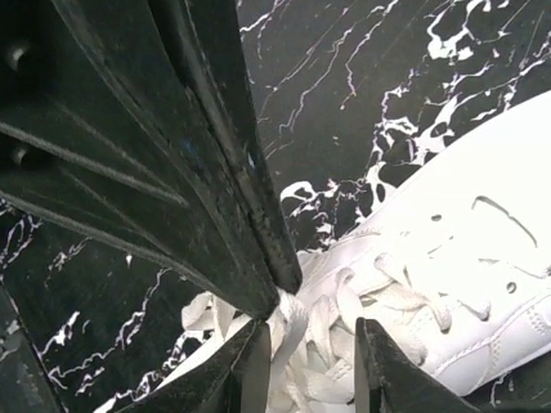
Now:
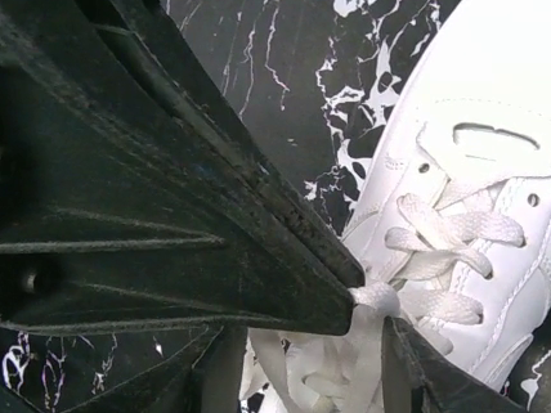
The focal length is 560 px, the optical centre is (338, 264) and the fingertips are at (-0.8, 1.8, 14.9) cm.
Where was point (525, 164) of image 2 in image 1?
[520, 255]
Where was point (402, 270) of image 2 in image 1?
[376, 292]
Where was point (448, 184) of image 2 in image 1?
[449, 241]
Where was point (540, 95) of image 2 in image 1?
out of view
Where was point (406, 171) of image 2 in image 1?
[419, 213]
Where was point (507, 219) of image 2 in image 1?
[483, 293]
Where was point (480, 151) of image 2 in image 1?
[488, 226]
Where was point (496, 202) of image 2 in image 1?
[480, 274]
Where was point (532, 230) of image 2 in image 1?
[498, 312]
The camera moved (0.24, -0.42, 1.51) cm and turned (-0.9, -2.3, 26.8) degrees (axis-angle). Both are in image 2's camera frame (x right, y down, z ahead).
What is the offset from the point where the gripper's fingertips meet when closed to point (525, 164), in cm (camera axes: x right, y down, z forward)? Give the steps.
Same point in image 1: (520, 255)
Lens distortion: small
Corrected for the turn = (520, 255) rotated by (0.9, 2.3, -26.8) degrees = (519, 159)
Parallax in x = 519 - 525 = -6 px, too small to triangulate
Estimated depth ≈ 16.5 cm
Right of the camera = (x - centre x) × depth / focal length = (525 - 338) × 16.5 / 560 = 5.5 cm
Down from the camera = (y - centre y) × depth / focal length = (164 - 264) × 16.5 / 560 = -2.9 cm
Offset = (right, down, depth) - fingertips = (5.5, -2.9, 16.5) - (-0.8, 1.8, 14.9) = (6.3, -4.7, 1.6) cm
Between the fingers? no
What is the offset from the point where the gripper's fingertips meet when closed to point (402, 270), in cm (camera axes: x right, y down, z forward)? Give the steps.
Same point in image 1: (376, 292)
Lens distortion: small, but the parallax is too slight for a reliable depth
Estimated depth ≈ 17.4 cm
Right of the camera = (x - centre x) × depth / focal length = (402 - 338) × 17.4 / 560 = 2.0 cm
Down from the camera = (y - centre y) × depth / focal length = (270 - 264) × 17.4 / 560 = 0.2 cm
Offset = (right, down, depth) - fingertips = (2.0, 0.2, 17.4) - (-0.8, 1.8, 14.9) = (2.8, -1.6, 2.5) cm
Between the fingers? no
